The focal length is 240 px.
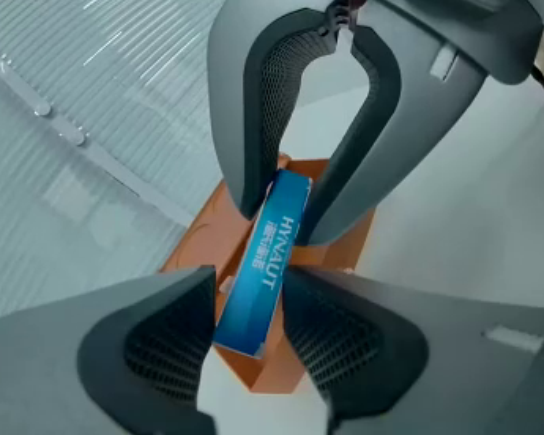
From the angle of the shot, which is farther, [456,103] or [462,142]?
[462,142]

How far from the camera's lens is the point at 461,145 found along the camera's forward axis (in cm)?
23.3

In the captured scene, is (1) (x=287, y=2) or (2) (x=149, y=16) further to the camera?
(2) (x=149, y=16)

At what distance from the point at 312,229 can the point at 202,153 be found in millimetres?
530

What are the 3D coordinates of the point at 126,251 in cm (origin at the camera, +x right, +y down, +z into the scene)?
(-33.3, 9.3, 50.8)

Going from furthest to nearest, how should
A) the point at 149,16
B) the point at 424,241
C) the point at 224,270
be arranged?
the point at 149,16 → the point at 224,270 → the point at 424,241

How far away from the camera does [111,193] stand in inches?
18.30

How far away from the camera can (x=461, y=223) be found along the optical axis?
20.2 cm

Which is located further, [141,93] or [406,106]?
[141,93]

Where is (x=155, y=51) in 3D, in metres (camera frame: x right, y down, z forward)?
(-0.293, -0.408, 0.453)

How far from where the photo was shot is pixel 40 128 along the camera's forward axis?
1.132 feet

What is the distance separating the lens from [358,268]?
0.253 meters

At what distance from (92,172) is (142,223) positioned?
0.540 feet

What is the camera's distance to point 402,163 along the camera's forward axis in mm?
97

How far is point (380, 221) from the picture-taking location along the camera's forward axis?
26.3cm

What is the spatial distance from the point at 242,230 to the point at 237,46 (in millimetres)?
238

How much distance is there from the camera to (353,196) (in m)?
0.106

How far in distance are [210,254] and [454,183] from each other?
0.298m

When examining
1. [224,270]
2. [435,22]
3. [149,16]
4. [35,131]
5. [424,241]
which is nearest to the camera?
[435,22]

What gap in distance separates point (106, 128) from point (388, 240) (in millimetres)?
567

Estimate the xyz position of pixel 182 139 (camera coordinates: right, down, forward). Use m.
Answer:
(-0.223, -0.188, 0.538)

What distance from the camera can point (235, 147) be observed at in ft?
0.350

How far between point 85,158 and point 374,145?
560 millimetres
